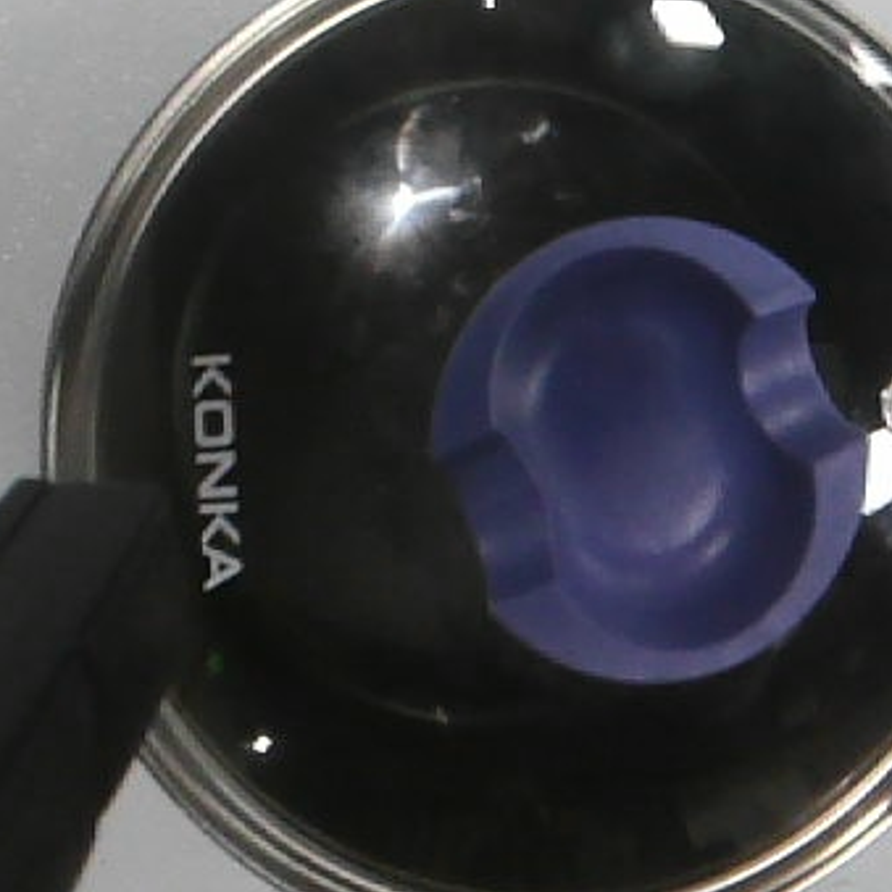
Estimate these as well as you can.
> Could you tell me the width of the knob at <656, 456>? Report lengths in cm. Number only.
5.3
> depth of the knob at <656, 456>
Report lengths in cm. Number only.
17.8
